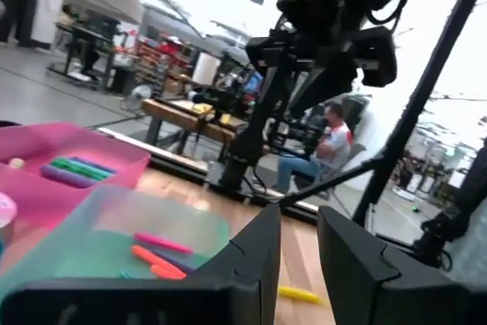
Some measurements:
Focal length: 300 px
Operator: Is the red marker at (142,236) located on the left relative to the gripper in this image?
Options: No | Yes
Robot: Yes
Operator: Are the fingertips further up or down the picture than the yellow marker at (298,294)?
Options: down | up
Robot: up
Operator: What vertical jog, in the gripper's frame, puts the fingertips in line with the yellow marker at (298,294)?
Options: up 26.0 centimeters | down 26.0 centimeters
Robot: down 26.0 centimeters
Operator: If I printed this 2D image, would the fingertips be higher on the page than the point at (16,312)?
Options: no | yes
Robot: yes
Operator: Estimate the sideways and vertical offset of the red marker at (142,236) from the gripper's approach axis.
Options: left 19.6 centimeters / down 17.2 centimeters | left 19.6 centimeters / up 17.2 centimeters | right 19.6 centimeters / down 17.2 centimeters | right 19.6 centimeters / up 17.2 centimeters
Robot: left 19.6 centimeters / down 17.2 centimeters
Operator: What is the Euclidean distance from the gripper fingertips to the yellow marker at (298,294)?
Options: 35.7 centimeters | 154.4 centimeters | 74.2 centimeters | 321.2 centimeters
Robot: 35.7 centimeters
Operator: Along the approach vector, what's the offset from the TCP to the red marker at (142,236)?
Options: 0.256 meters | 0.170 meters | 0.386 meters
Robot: 0.256 meters
